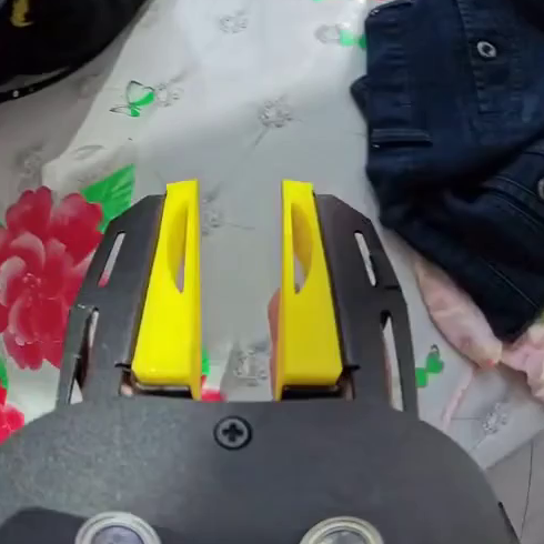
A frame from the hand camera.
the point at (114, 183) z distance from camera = 28.2 centimetres.
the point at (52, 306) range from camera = 28.3 centimetres.
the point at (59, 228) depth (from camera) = 28.4 centimetres.
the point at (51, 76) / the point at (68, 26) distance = 11.0 centimetres.
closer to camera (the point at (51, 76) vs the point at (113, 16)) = The point at (113, 16).
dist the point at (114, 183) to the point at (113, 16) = 20.6 centimetres.
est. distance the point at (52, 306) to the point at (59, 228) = 8.6 centimetres.
